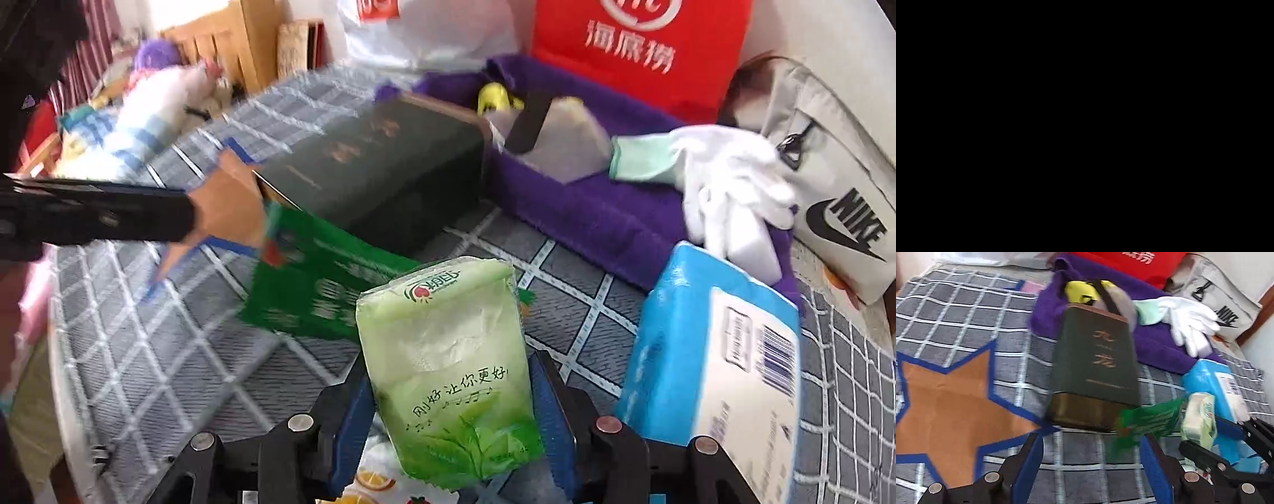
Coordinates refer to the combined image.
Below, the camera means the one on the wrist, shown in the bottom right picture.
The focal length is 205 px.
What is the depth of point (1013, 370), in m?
0.207
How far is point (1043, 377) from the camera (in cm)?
21.8
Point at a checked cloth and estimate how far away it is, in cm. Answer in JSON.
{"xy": [938, 310], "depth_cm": 20.6}
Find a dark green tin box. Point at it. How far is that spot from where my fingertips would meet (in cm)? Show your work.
Where the fingertips would meet: pixel (1091, 438), depth ≈ 13.1 cm
Dark green tin box: pixel (1094, 367), depth ≈ 17.1 cm
Forward = object depth - fingertip depth = 17.1 - 13.1 = 4.0 cm
Right of the fingertips ≈ 0.3 cm
Down from the fingertips ≈ -5.0 cm
Straight-line distance = √(forward² + right² + down²) = √(4.0² + 0.3² + (-5.0)²) = 6.4 cm
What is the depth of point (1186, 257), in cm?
38.9
